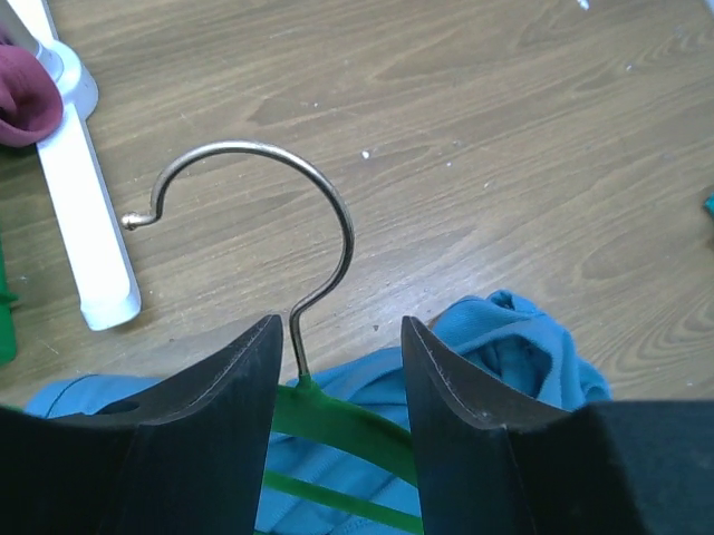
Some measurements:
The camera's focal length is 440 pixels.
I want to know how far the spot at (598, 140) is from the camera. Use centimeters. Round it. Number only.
36

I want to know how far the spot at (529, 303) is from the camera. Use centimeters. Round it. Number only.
29

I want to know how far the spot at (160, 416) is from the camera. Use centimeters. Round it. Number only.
7

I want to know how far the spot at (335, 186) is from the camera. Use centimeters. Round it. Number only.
32

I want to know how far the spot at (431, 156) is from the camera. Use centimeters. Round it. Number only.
34

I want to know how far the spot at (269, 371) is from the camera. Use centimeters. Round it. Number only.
13

